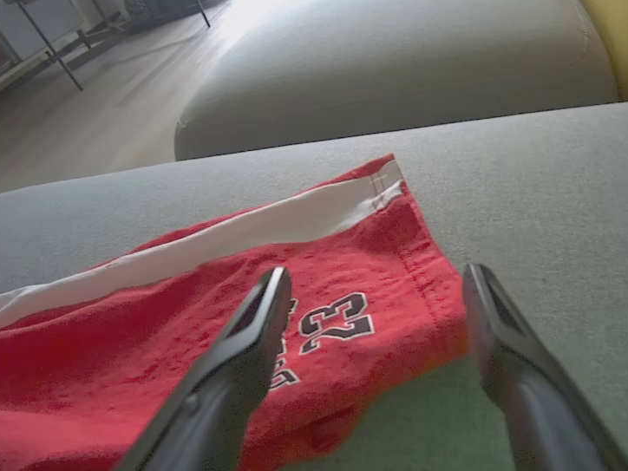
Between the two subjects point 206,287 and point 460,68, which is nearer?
point 206,287

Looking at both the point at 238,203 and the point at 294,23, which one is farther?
the point at 294,23

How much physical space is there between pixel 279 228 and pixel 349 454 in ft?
0.408

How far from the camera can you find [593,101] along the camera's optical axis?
0.404 m

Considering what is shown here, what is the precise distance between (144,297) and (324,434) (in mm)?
118

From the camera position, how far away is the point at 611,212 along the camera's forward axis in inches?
8.45

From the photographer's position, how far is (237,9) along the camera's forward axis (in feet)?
7.453

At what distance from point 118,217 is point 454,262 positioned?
0.954 feet

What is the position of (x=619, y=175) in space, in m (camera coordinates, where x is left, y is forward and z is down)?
(-0.180, 0.232, -0.035)

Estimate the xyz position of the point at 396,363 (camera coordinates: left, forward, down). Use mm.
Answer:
(-33, 169, 50)

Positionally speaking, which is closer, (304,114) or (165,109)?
(304,114)

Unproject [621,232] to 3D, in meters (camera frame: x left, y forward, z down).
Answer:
(-0.158, 0.204, -0.001)

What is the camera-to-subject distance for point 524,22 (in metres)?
0.456

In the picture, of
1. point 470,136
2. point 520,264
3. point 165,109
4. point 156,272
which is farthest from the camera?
point 165,109

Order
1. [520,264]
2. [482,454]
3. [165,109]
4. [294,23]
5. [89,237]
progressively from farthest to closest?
[165,109] > [294,23] > [89,237] > [520,264] > [482,454]

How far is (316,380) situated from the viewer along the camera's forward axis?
0.172 meters

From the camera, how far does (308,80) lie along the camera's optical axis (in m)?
0.534

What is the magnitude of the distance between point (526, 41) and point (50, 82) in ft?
8.450

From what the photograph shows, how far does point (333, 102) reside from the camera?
20.18 inches

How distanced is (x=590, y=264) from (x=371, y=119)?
343 mm

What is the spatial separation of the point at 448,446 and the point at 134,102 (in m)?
1.868

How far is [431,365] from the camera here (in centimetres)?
17.0

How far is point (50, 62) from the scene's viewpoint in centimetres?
259.5
